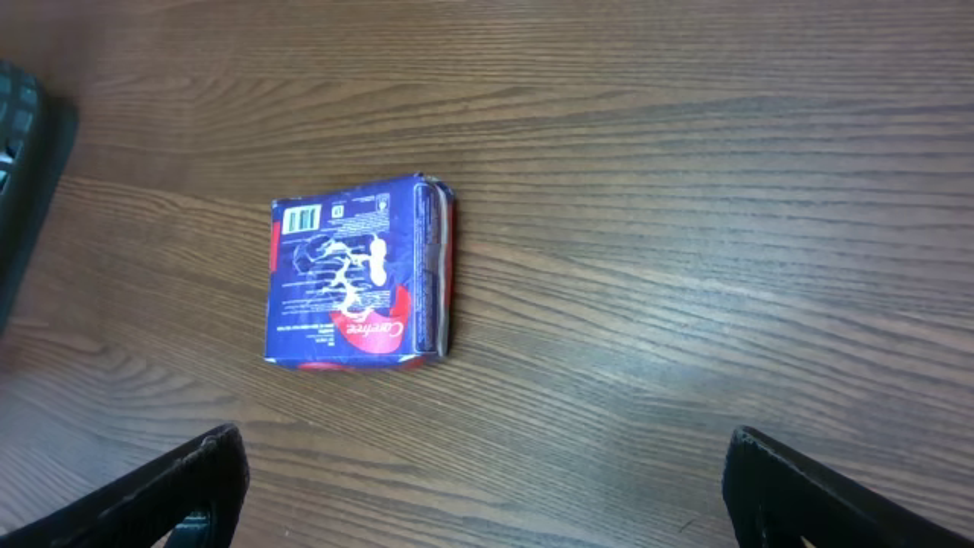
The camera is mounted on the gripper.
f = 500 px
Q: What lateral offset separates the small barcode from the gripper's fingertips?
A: Left by 12.8 cm
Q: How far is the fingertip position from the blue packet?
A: 24.6 cm
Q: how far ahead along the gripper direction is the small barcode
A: 25.6 cm
